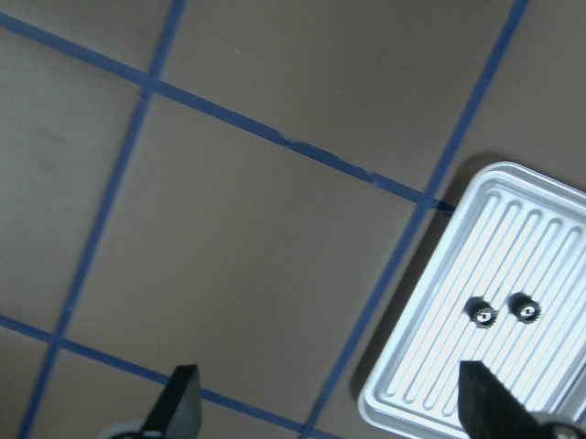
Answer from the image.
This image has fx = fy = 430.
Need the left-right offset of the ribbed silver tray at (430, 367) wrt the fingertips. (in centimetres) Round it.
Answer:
In the left-right direction, the ribbed silver tray at (430, 367) is displaced from the claw by 11 cm to the right.
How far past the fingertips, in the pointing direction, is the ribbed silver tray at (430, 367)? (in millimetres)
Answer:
Along the tool axis, the ribbed silver tray at (430, 367) sits beyond the tool tip by 216 mm.
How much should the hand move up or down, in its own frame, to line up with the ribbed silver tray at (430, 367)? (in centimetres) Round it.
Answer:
The gripper's vertical error to the ribbed silver tray at (430, 367), expressed in its own frame, is 10 cm down.
